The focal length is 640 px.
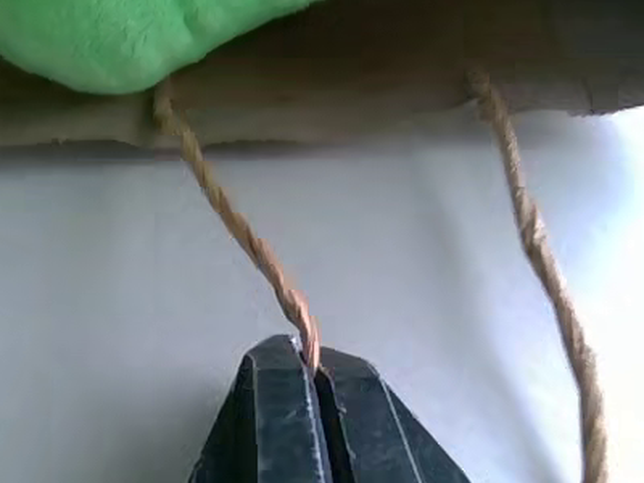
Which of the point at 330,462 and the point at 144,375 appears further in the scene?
the point at 144,375

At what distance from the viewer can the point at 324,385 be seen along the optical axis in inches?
3.02

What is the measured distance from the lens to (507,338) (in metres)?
0.121

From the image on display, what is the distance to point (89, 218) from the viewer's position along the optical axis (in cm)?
12.8

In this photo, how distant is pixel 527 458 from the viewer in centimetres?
10.5

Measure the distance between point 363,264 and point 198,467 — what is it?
2.68 inches

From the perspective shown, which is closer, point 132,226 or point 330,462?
point 330,462

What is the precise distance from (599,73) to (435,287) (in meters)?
0.056

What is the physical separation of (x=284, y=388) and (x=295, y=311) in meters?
0.021

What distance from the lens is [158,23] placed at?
0.375ft

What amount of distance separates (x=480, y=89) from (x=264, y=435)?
9.5 cm

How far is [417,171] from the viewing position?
14.0 centimetres

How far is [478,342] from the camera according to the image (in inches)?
4.71

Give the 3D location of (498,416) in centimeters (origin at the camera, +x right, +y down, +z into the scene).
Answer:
(3.0, 3.0, 11.0)

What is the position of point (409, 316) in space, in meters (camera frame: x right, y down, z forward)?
(0.016, 0.014, 0.122)

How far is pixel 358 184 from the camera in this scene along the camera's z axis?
0.136 metres

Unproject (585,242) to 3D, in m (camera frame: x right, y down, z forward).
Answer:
(0.054, 0.000, 0.137)

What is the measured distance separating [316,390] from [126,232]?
0.223 ft

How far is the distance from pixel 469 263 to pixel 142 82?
74mm

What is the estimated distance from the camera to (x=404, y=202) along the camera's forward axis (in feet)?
0.446
